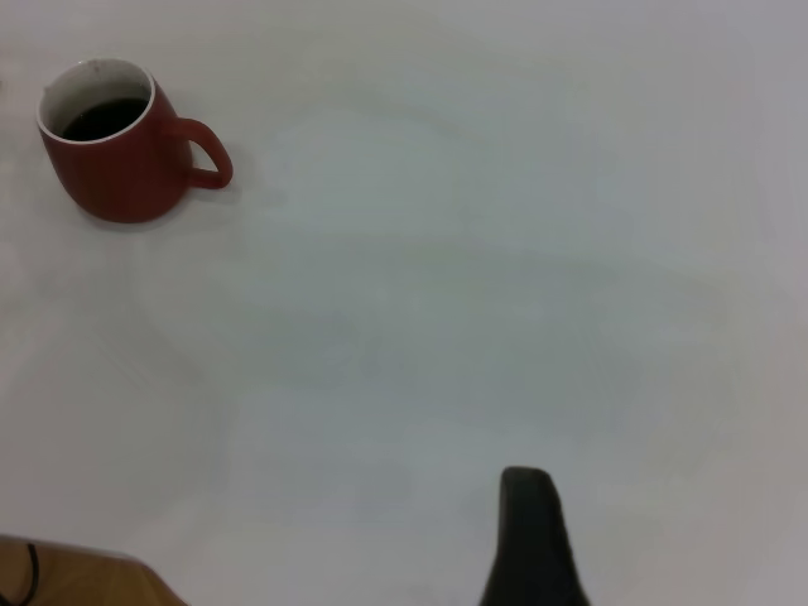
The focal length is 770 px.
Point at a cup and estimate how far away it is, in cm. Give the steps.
Position in the image: (118, 154)
Edges: (54, 170), (176, 114)
Size in the image = √((176 - 54)² + (170 - 114)²) = 134 px
Actual size ≈ 9.7 cm
Distance = focal length × actual size / size in the image = 770 × 9.7 / 134 = 55.7 cm
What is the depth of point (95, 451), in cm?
50.1
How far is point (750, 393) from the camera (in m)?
0.516
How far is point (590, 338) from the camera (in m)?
0.537
